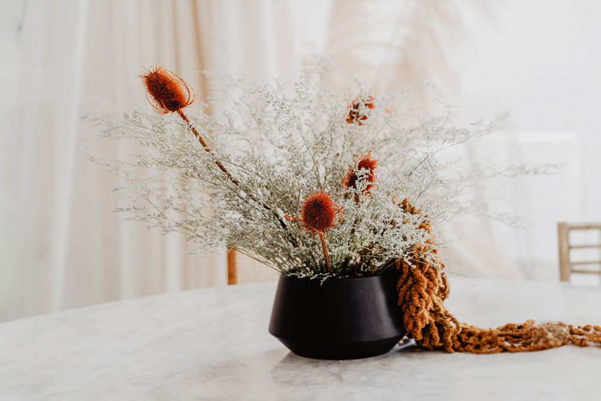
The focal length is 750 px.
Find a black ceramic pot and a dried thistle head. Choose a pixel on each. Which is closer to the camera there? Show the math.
Black ceramic pot: at (337, 317), depth ≈ 110.4 cm
Dried thistle head: at (318, 213), depth ≈ 98.8 cm
Comparison: 98.8 < 110.4
Closer: dried thistle head
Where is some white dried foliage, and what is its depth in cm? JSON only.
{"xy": [294, 173], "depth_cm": 113.2}
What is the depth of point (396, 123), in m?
1.202
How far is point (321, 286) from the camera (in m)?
1.114
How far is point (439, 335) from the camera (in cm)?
118.1
